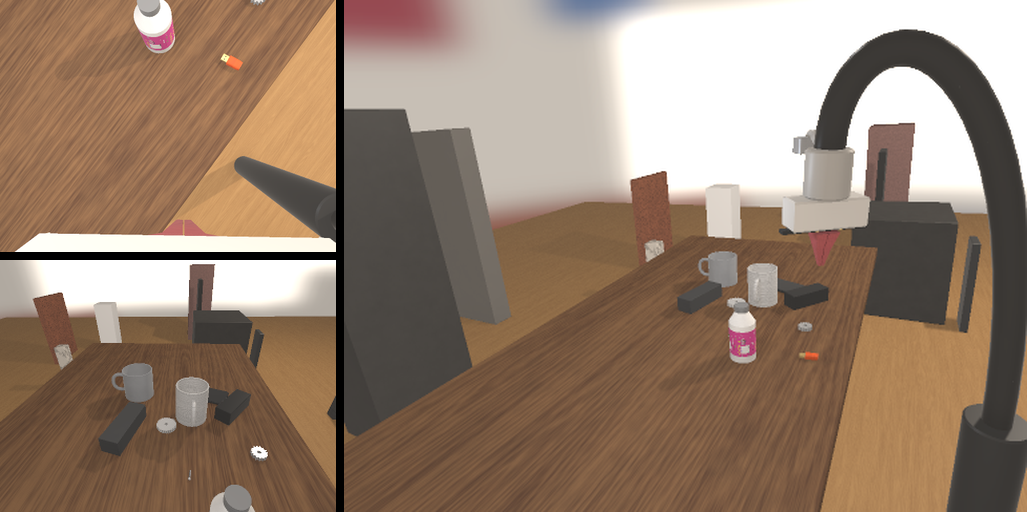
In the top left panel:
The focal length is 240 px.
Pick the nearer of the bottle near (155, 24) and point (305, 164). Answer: The bottle near (155, 24) is closest.
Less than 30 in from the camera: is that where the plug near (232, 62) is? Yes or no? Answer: yes
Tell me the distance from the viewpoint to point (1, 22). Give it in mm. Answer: It's about 472 mm away.
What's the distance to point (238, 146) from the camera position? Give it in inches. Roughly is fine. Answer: Maybe 44 in.
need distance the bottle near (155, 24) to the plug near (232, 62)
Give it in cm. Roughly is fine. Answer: Approximately 15 cm.
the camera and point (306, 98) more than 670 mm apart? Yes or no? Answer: yes
